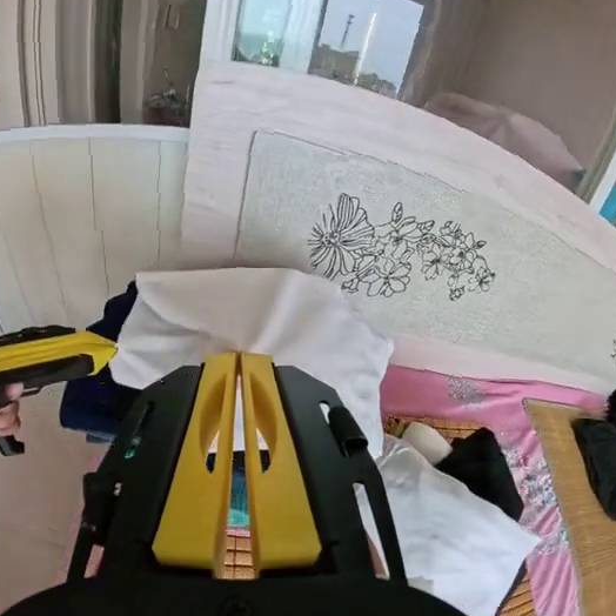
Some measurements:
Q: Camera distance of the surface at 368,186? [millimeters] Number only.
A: 538
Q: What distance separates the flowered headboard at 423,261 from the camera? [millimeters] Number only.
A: 619
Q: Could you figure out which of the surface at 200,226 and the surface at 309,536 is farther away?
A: surface at 200,226
